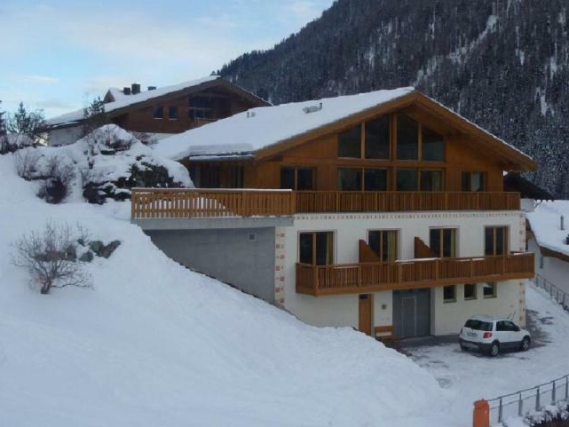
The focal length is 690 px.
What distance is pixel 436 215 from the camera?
27401 millimetres

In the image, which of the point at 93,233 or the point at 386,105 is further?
the point at 386,105

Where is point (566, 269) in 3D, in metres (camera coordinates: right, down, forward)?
(16.23, 3.21, 39.50)

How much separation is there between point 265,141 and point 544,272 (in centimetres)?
2449

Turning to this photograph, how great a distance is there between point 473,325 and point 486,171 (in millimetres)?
7549

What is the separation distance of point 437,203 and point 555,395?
31.6 feet

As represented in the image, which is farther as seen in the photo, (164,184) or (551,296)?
(551,296)

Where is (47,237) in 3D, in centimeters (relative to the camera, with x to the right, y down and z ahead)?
(-552, 53, 1665)

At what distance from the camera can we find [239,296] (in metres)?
21.7

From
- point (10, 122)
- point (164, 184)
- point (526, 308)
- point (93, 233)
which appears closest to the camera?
point (93, 233)

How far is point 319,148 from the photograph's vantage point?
83.0 ft

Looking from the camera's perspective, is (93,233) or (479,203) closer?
(93,233)

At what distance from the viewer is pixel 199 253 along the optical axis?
2343cm

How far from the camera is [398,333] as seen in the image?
26968 millimetres

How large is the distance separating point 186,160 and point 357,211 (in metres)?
7.22

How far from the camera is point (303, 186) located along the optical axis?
25466mm

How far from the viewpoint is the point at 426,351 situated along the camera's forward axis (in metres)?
24.7

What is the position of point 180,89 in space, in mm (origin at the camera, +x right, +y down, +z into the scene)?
(-6121, -7340, 40710)

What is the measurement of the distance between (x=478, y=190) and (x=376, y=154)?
573 cm

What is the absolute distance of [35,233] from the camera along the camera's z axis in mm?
17939

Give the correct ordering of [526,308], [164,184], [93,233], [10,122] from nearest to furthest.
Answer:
1. [93,233]
2. [164,184]
3. [10,122]
4. [526,308]

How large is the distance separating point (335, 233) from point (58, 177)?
9.75 metres

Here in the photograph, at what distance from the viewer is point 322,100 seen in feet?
97.3
